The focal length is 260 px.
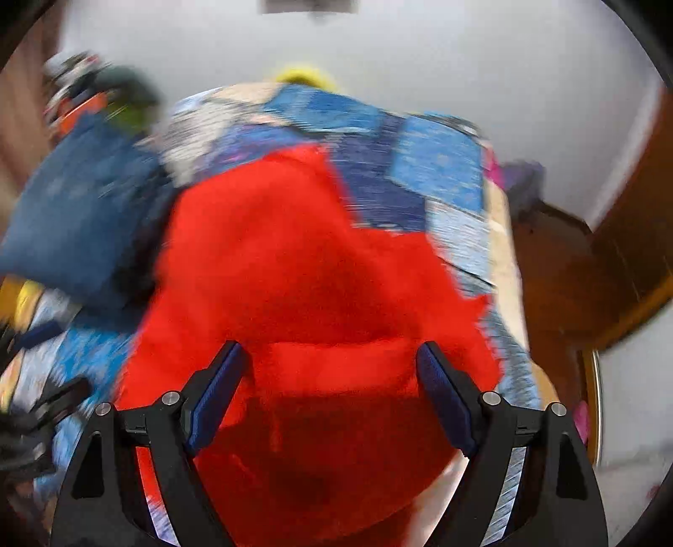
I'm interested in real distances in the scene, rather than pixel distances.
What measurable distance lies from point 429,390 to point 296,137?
1.474 feet

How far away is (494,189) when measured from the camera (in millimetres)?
453

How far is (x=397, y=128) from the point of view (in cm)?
43.9

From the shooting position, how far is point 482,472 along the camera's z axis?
4.3cm

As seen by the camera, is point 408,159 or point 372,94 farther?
point 372,94

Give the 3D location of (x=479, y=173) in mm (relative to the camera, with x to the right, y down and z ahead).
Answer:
(319, -225, 449)

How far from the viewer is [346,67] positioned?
88.5 cm

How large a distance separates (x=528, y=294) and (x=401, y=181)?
3.032 feet

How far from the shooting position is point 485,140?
47.0 centimetres

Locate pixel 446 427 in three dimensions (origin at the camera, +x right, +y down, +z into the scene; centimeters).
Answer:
(4.3, 5.4, 7.6)

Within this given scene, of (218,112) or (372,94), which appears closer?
(218,112)

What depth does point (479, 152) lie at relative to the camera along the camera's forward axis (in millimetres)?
458

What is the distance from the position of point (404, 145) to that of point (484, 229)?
0.719 feet

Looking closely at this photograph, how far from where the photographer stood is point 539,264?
3.296ft

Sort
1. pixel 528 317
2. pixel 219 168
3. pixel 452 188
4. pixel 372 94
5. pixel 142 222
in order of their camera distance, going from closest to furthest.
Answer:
1. pixel 142 222
2. pixel 219 168
3. pixel 452 188
4. pixel 528 317
5. pixel 372 94

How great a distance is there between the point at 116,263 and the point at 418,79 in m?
1.288

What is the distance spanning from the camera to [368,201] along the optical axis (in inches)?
14.88
